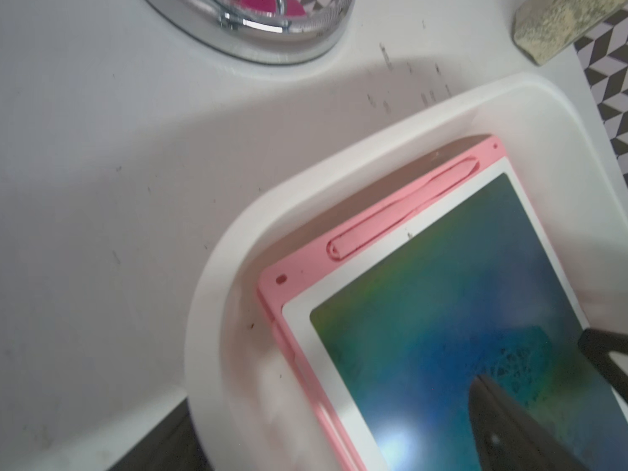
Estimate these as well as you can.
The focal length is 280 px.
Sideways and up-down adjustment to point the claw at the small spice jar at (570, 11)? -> right by 0.246 m; up by 0.147 m
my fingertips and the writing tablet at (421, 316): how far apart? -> 0.067 m
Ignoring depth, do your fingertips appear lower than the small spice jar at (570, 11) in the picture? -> yes
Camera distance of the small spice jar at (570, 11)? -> 0.284 m
